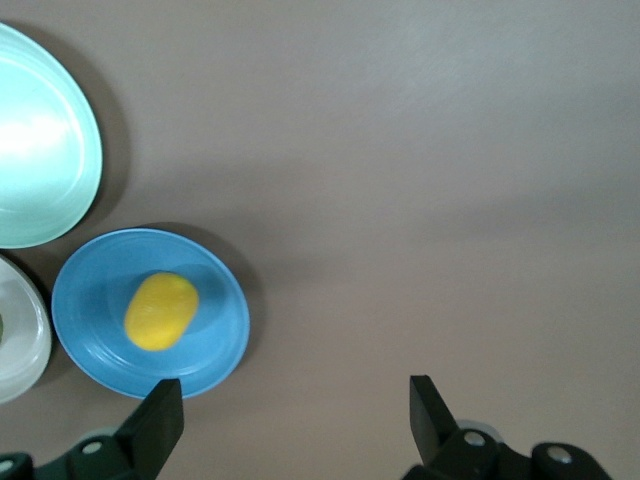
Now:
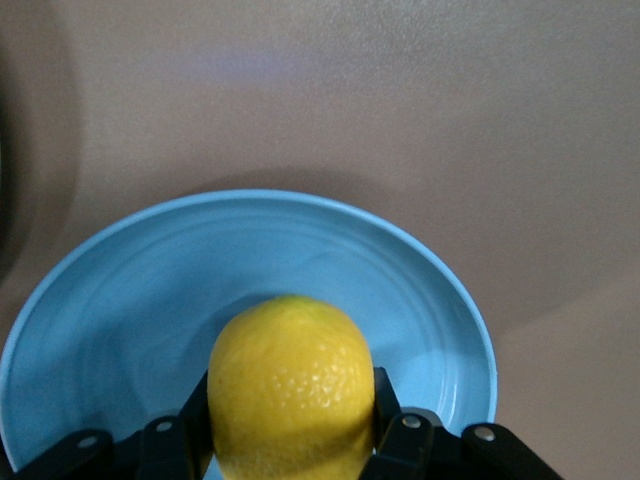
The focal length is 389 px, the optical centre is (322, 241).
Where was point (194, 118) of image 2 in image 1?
[165, 195]
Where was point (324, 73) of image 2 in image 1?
[216, 196]
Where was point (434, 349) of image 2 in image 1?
[231, 309]
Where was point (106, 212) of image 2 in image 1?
[122, 215]
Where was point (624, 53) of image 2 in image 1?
[325, 224]
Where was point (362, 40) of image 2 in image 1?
[232, 190]
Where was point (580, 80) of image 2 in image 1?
[308, 228]
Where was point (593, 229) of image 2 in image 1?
[307, 284]
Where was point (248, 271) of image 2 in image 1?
[167, 254]
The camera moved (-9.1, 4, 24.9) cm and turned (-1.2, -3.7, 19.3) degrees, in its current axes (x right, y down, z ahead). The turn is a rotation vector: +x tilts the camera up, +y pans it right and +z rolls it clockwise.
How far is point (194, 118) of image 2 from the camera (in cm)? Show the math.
Match in image 1: (165, 195)
Lens distortion: small
Corrected for the turn = (165, 195) rotated by (1.2, 3.7, -19.3) degrees = (185, 237)
Shift in y = 237 − 118 = 119 px
Pixels from centre = 237 − 241 = -4 px
Depth = (focal length × move down − pixels from centre × move ahead) / shift = (389 × 4 − (-4) × 24.9) / 119 = (1556 − (-99.6)) / 119 = 1655.6 / 119 = 13.9 cm
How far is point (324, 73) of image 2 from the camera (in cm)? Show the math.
Match in image 1: (216, 196)
Lens distortion: small
Corrected for the turn = (216, 196) rotated by (1.2, 3.7, -19.3) degrees = (232, 222)
Shift in y = 222 − 73 = 149 px
Pixels from centre = 222 − 241 = -19 px
Depth = (focal length × move down − pixels from centre × move ahead) / shift = (389 × 4 − (-19) × 24.9) / 149 = (1556 − (-473.1)) / 149 = 2029.1 / 149 = 13.6 cm
